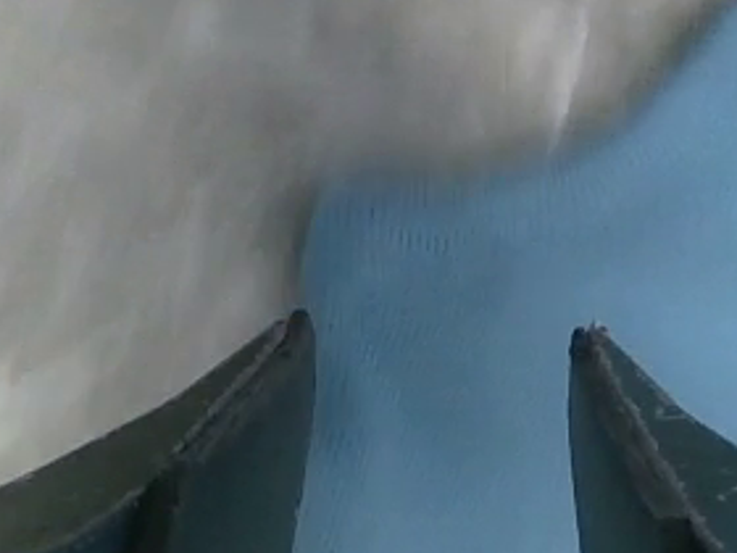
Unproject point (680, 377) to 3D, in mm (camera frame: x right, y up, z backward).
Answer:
(67, -22, -216)

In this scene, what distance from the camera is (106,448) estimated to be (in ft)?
0.326

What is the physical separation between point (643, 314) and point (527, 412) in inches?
1.23

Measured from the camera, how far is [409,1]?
174 millimetres

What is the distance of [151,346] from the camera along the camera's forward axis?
18.5 centimetres

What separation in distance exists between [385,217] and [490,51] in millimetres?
35

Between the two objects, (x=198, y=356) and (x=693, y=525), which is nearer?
(x=693, y=525)

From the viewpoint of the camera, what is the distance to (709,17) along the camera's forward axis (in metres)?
0.191

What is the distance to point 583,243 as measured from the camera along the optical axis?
199 millimetres

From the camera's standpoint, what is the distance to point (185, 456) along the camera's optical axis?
0.097 meters

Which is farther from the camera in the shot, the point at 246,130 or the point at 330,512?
the point at 330,512

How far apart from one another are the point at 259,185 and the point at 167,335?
0.102 ft

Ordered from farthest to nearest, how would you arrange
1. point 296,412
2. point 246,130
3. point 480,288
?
1. point 480,288
2. point 246,130
3. point 296,412

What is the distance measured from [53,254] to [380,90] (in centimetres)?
6.0

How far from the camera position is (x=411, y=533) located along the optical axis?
0.214m

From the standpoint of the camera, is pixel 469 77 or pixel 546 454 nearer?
pixel 469 77

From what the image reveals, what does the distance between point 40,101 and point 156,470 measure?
90 millimetres

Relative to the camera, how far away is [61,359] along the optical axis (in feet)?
0.596

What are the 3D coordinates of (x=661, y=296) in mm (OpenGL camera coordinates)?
(61, -4, -209)

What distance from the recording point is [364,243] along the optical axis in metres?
0.188

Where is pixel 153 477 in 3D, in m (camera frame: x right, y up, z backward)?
(-0.018, -0.017, -0.092)

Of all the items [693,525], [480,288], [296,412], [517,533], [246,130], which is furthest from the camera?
[517,533]
